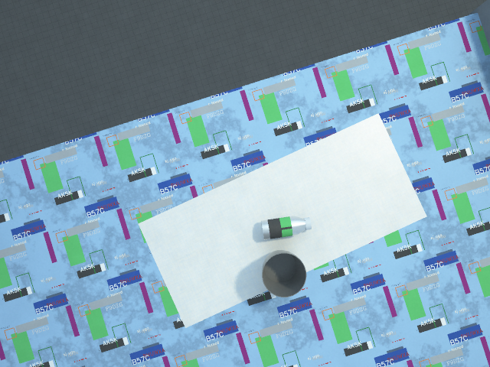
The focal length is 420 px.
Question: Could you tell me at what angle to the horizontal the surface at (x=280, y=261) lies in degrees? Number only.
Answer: 0

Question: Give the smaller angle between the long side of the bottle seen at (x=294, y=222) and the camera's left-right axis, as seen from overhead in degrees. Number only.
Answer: 8

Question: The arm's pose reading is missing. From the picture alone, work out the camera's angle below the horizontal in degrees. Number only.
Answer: 89

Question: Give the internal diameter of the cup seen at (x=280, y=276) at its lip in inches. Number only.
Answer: 3.7

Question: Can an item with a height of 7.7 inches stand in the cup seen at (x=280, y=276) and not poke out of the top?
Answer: No.

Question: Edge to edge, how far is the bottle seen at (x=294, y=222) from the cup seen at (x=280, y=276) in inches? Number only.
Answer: 1.1

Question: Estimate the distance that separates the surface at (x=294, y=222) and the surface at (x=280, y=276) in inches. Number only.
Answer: 5.6

